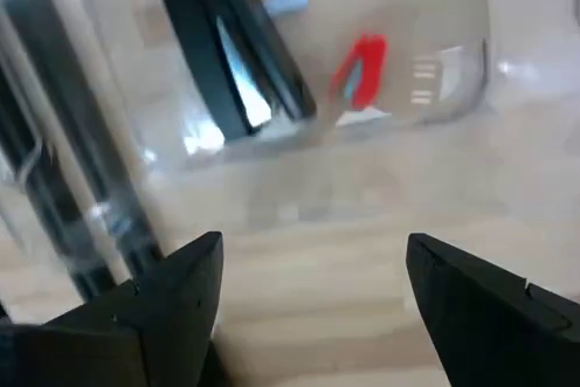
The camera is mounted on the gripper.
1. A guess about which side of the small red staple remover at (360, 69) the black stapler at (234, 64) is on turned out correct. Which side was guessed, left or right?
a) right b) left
b)
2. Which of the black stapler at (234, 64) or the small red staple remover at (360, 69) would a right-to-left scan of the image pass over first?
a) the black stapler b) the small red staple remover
b)
